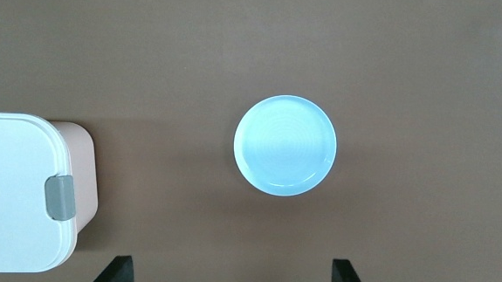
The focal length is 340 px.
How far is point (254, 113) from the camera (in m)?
0.61
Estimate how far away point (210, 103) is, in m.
0.62
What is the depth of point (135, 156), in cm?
63.4
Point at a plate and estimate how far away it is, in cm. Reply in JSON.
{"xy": [285, 144], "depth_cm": 62.2}
